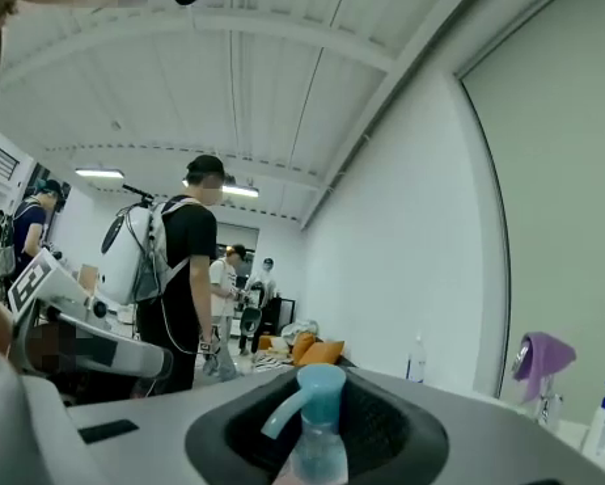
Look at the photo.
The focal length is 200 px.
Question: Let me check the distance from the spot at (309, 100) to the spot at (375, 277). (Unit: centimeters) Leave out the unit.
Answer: 174.4

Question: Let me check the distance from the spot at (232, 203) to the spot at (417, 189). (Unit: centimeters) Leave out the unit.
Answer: 403.3

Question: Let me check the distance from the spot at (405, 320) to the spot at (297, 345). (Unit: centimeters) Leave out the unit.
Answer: 146.3

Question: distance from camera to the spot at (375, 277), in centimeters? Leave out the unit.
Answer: 125.3

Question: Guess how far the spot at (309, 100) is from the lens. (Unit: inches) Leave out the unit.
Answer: 68.7

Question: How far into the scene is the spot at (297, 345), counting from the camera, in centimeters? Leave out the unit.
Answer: 197.7

